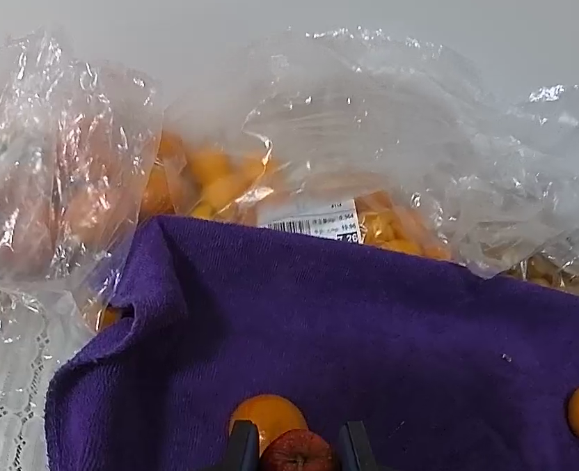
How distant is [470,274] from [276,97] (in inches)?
5.86

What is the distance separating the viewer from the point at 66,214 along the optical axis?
0.624 ft

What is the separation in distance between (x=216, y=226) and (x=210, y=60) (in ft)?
0.403

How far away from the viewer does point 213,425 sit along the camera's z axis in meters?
0.164

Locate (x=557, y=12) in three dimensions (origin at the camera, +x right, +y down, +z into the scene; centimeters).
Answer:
(20.2, -18.8, 25.5)

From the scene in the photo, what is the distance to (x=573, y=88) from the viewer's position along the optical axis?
22.7 cm

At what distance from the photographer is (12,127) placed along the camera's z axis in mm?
182

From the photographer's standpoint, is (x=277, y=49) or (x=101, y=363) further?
(x=277, y=49)

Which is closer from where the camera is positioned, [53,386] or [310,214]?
[53,386]

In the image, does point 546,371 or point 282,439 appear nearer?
point 282,439

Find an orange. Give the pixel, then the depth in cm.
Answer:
[270, 412], 14.6 cm

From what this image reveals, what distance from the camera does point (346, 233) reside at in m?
0.239

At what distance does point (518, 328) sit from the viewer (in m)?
0.246

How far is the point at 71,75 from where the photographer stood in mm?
197

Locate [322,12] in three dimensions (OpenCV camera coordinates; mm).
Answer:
(20, -148, 253)

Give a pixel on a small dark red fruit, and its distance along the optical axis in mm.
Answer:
(299, 467), 95 mm

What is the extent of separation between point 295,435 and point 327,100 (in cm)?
18.6

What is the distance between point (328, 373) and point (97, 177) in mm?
152

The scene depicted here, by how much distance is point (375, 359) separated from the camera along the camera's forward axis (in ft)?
0.690

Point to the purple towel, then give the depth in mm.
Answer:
(374,329), 225 mm
